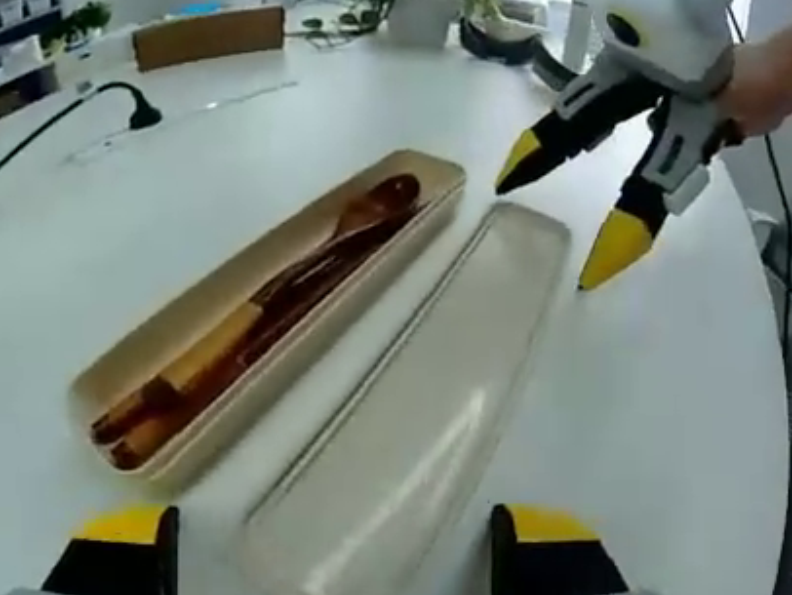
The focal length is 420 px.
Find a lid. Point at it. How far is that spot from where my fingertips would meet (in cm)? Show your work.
Where the fingertips would meet: pixel (344, 480), depth ≈ 12.4 cm
Lid: pixel (414, 414), depth ≈ 14.6 cm
Ahead = object depth − fingertip depth = 14.6 − 12.4 = 2.2 cm
Right of the fingertips ≈ 2.5 cm
Down from the fingertips ≈ -1.7 cm
Straight-line distance = √(ahead² + right² + down²) = √(2.2² + 2.5² + (-1.7)²) = 3.7 cm
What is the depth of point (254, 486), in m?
0.125
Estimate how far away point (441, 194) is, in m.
0.229
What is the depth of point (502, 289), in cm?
19.3
